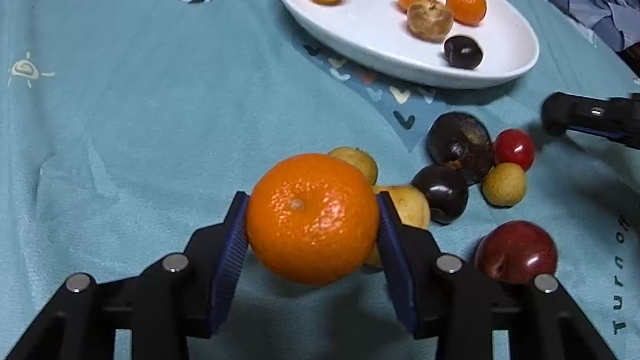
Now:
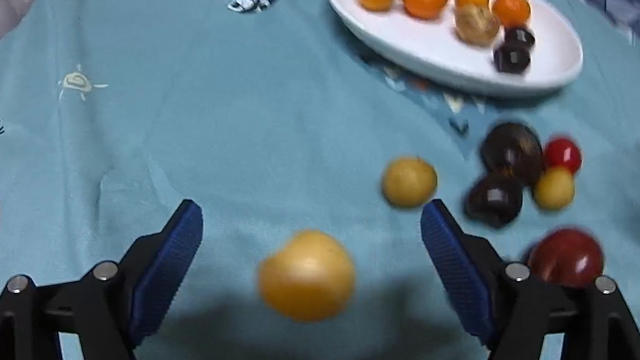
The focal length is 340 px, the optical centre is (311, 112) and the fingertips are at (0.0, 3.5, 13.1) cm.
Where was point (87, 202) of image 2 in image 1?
[27, 188]
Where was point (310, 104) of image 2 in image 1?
[252, 93]
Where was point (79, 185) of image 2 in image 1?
[21, 171]
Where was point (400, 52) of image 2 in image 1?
[346, 43]
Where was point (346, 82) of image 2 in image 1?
[289, 72]
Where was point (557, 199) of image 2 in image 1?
[507, 193]
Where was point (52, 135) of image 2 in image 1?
out of view
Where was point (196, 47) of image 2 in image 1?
[143, 35]
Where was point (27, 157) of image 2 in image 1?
out of view
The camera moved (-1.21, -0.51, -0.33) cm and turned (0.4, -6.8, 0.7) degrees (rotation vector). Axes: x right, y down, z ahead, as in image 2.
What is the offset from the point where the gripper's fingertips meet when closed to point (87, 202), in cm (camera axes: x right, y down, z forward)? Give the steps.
In image 1: (27, 188)
Lens distortion: too large to triangulate
Depth by eye ≈ 14.2 cm
Right of the camera ≈ -11.5 cm
Down from the camera ≈ 4.6 cm
From the fingertips = (right, down, depth) - fingertips = (-11.5, 4.6, 14.2) - (0.0, 3.5, 13.1) = (-11.5, 1.1, 1.1) cm
Between the fingers? no
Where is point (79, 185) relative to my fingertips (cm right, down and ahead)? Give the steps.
In image 1: (21, 171)
Lens distortion: too large to triangulate
Depth by eye ≈ 14.7 cm
Right of the camera ≈ -12.4 cm
Down from the camera ≈ 3.9 cm
From the fingertips = (right, down, depth) - fingertips = (-12.4, 3.9, 14.7) - (0.0, 3.5, 13.1) = (-12.4, 0.4, 1.6) cm
Between the fingers? no
